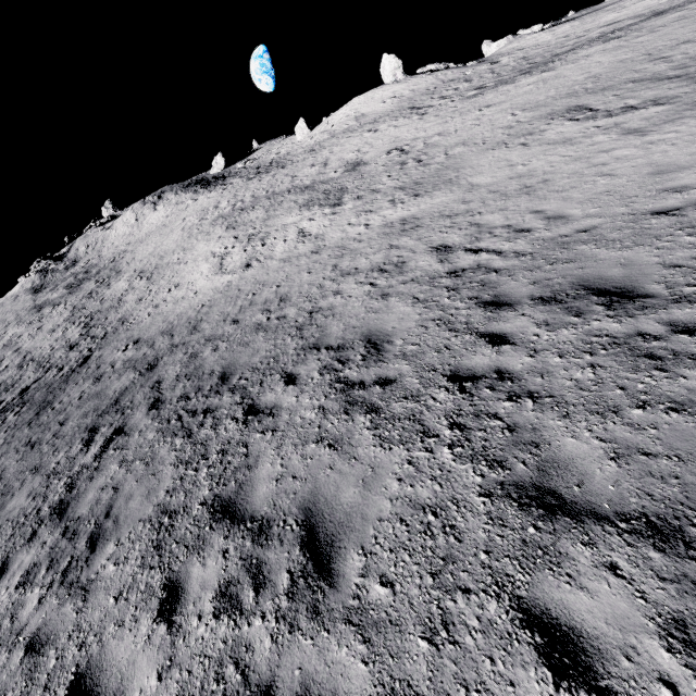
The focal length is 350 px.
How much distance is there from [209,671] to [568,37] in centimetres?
4311

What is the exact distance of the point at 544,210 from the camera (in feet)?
30.3

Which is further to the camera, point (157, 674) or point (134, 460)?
point (134, 460)

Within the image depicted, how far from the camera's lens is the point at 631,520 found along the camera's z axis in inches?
118

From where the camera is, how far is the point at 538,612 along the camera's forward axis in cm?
276

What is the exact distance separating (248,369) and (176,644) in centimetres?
566

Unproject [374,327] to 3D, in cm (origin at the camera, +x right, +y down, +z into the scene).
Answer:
(60, -45, 786)

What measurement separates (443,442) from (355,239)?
1128 cm

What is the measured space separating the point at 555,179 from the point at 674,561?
1096cm

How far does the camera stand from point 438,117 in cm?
2470

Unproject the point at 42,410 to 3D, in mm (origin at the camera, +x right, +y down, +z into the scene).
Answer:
(-10724, 2198, 12234)

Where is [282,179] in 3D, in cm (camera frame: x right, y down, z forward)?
(-612, -1563, 3238)

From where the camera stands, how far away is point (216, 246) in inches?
954

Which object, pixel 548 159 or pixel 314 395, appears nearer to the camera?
pixel 314 395

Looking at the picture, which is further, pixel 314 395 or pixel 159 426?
pixel 159 426

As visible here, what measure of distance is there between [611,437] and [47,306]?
3860 centimetres

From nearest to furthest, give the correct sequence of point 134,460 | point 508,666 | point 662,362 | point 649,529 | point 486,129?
point 508,666, point 649,529, point 662,362, point 134,460, point 486,129

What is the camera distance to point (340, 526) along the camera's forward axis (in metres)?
4.07

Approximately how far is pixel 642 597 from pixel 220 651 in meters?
3.76

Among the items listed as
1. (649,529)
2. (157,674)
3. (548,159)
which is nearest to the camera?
(649,529)

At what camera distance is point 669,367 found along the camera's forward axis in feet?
13.4

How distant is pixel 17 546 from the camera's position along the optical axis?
628 cm

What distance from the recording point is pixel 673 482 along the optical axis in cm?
311
